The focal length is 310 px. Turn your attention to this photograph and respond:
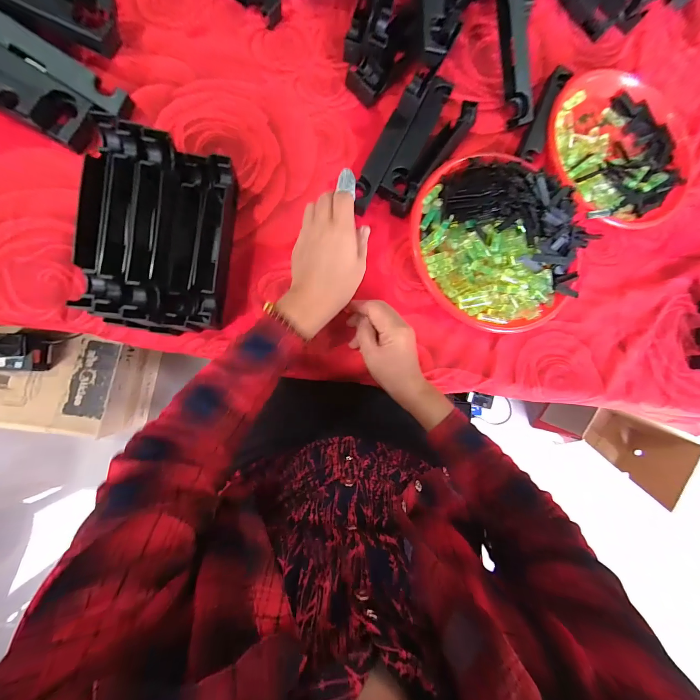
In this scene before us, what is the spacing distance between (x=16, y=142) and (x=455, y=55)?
2.029 feet

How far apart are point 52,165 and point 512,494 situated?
68.2 cm

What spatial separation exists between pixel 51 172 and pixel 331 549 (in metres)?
0.552

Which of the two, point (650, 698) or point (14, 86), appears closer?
point (650, 698)

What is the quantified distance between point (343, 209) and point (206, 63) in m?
0.332

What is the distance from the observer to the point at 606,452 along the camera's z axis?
108.8cm

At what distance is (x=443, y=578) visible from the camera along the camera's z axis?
0.676 feet

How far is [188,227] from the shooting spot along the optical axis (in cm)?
36.0

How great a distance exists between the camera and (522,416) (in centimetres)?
103.5

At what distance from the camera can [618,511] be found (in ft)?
3.283

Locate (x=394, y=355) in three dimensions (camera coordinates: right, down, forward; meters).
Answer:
(0.052, 0.006, 0.360)

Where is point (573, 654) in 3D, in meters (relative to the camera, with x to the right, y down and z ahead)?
(0.141, 0.192, 0.196)

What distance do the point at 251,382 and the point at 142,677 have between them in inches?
7.73

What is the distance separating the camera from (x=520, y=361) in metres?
0.458

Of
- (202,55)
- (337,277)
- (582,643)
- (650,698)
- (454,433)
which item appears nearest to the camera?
(650,698)

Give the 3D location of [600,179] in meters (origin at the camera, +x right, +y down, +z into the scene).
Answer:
(0.371, -0.253, 0.460)

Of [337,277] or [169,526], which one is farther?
[337,277]

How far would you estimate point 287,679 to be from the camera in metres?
0.138

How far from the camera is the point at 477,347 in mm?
448

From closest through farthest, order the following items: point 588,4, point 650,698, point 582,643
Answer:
point 650,698 → point 582,643 → point 588,4

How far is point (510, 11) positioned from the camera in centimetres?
43.1

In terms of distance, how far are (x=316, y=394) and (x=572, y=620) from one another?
1.352 ft

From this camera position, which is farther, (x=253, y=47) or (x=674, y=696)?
(x=253, y=47)
